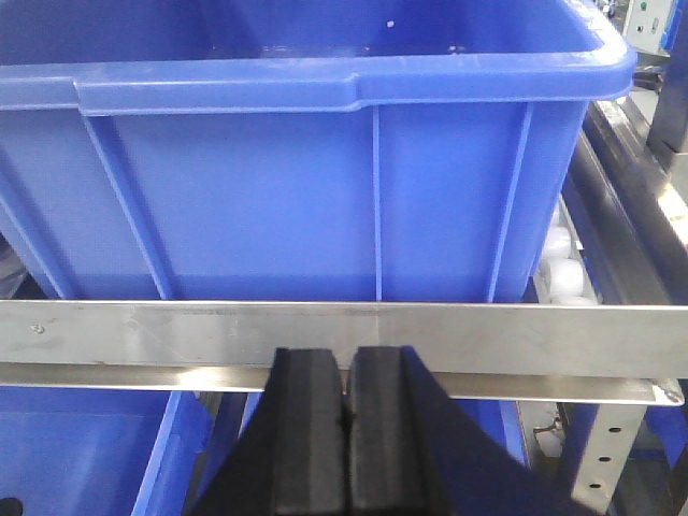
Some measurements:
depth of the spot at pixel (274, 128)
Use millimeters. 258 millimeters
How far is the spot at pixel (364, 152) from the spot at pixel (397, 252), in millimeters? 73 millimeters
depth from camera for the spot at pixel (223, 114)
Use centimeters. 25.3 centimeters
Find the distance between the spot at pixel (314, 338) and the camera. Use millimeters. 342 millimeters
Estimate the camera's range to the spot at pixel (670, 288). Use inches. 13.6 inches
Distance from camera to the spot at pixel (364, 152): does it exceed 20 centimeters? yes
